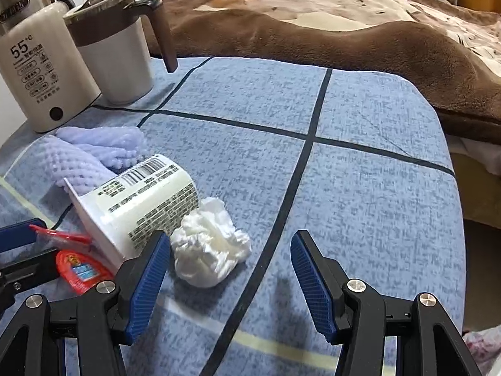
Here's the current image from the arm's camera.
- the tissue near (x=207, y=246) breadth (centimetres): 3.9
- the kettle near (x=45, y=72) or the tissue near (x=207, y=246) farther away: kettle
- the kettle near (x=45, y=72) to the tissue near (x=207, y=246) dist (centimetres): 30.4
